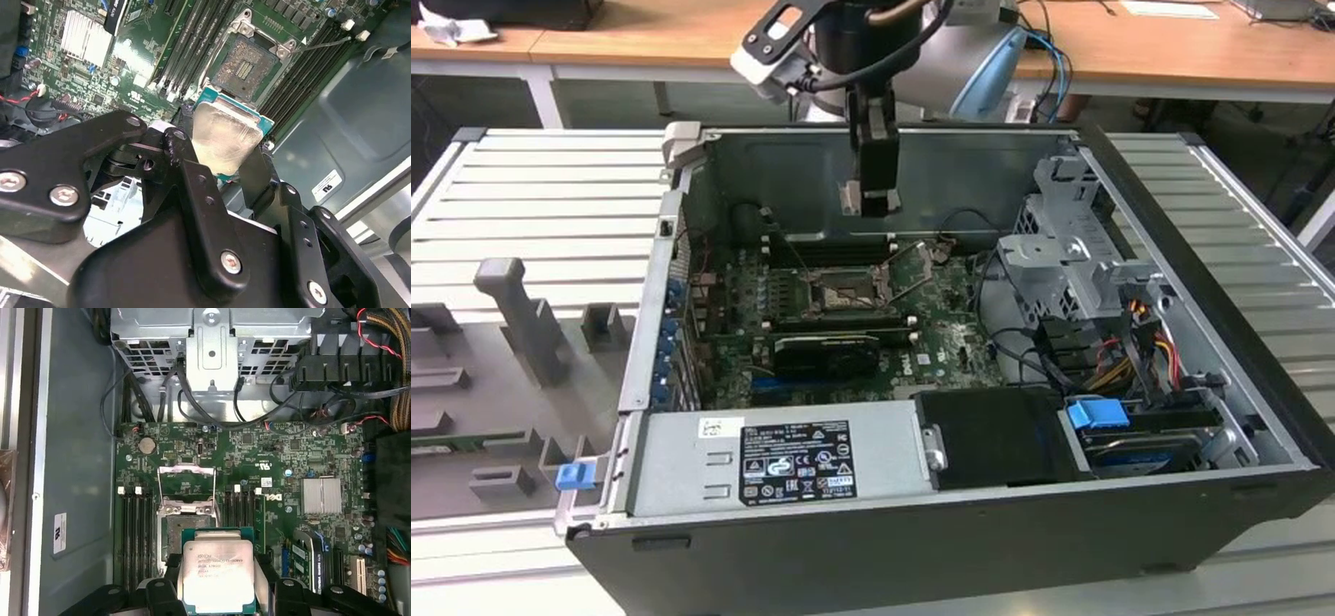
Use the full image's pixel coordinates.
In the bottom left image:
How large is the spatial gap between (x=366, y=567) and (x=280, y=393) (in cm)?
23.5

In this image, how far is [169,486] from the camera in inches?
12.26

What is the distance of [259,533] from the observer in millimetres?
282

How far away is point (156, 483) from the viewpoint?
31.2 centimetres

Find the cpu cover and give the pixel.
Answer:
[186, 468]

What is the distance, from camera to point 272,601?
109 mm

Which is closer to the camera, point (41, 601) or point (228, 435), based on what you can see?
point (41, 601)

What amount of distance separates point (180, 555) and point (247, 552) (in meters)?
0.041

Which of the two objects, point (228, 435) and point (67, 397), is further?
point (228, 435)

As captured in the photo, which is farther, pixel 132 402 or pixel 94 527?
pixel 132 402

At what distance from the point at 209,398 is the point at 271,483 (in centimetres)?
13.3

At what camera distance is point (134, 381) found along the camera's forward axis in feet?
1.062

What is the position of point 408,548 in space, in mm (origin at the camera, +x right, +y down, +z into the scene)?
(210, 86, 259)

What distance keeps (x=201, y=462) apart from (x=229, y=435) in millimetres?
48

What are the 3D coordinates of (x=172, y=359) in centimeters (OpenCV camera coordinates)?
(-3.5, -11.8, 28.3)

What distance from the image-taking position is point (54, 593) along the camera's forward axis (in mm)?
194

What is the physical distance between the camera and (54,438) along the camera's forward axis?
0.191 metres

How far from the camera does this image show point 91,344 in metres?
0.255

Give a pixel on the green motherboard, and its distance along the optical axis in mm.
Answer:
(283, 459), 311 mm

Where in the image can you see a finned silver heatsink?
(321, 496)
